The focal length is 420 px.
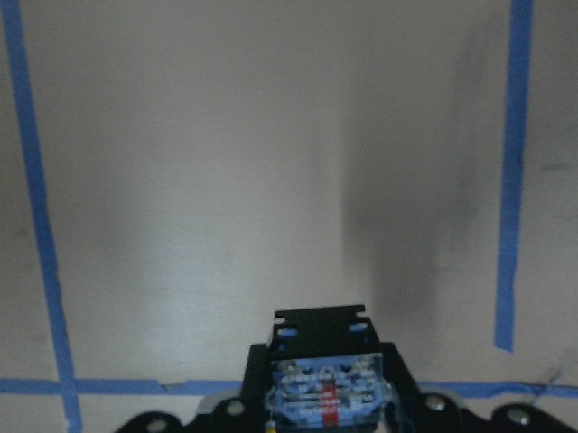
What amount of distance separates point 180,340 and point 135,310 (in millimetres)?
30

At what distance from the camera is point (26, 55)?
208 mm

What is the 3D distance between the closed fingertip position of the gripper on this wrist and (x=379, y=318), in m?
0.072

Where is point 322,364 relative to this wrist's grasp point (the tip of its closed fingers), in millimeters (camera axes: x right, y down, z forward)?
(-3, -15, -37)

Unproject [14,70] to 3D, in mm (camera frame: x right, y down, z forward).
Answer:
(-139, -74, 210)

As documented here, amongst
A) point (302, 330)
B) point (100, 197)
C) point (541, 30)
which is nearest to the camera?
point (302, 330)

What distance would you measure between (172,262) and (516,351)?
0.188 metres

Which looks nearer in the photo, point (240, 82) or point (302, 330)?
point (302, 330)

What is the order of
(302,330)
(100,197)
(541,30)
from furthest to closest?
(100,197) → (541,30) → (302,330)

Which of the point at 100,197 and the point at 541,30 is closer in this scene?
the point at 541,30

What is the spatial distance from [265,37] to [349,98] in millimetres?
49

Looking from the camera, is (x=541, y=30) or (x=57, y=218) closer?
(x=541, y=30)

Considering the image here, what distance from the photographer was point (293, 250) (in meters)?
0.219

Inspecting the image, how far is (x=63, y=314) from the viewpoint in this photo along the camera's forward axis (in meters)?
0.234

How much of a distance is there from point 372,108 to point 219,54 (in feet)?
0.258

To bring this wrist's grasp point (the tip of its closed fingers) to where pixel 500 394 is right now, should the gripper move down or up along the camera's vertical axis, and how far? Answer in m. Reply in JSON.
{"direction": "down", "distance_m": 0.038}

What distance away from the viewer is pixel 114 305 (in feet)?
0.758

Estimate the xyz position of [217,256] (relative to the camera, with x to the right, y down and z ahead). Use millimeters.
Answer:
(-39, 20, 222)

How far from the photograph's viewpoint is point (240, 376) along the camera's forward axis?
23.4 cm

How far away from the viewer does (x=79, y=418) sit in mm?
246

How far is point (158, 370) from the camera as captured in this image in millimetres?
237

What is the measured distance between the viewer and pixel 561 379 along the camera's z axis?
0.732 feet

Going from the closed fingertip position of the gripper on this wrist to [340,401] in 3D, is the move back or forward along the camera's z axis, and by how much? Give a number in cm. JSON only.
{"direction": "back", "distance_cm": 3.7}

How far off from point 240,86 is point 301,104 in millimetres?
31

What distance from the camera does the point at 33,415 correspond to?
0.248 metres

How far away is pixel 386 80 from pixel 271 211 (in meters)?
0.085

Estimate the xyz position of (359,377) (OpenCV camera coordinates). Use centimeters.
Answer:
(2.1, 4.7, 12.4)
